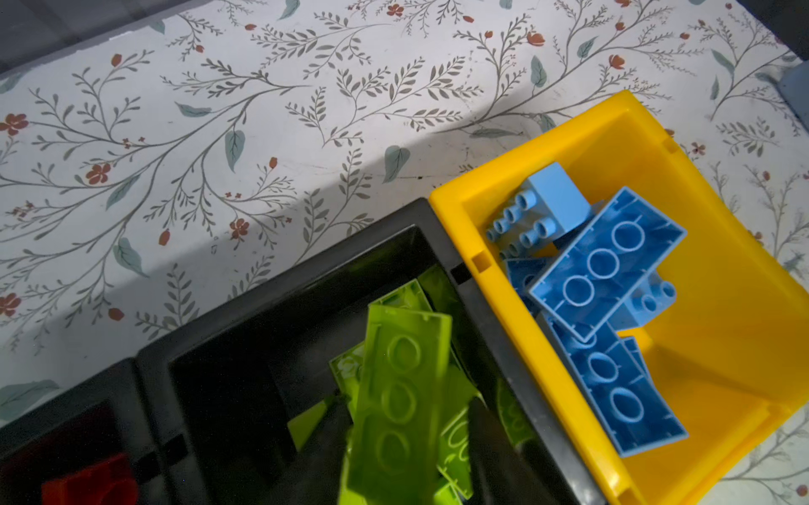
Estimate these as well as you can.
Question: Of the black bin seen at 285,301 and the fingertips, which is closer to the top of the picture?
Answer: The black bin seen at 285,301 is closer to the top edge than the fingertips.

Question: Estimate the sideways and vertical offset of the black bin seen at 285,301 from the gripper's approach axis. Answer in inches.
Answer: Move the gripper 1.8 inches to the left and 0.9 inches up.

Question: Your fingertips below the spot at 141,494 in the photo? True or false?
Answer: False.

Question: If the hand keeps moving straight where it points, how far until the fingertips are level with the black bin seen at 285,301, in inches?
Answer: 1.0 inches more.

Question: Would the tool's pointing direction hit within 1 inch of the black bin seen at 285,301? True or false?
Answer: false

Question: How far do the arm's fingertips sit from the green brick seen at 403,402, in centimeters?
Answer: The green brick seen at 403,402 is 0.8 centimeters away.

